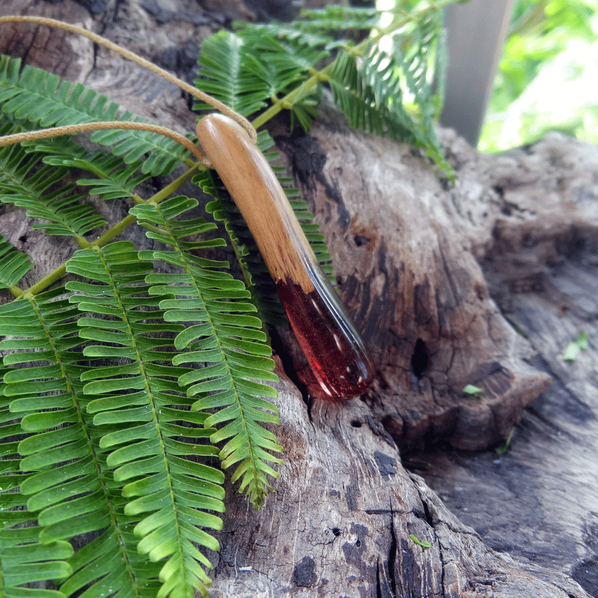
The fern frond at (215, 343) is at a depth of 11 centimeters.
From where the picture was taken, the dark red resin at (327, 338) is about 12 centimeters away.
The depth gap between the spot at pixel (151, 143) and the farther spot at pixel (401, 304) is 2 centimeters.
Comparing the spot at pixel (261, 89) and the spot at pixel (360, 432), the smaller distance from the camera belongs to the spot at pixel (360, 432).
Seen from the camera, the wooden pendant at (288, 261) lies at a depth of 12 centimeters.
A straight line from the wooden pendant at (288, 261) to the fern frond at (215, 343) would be 2 centimeters long.
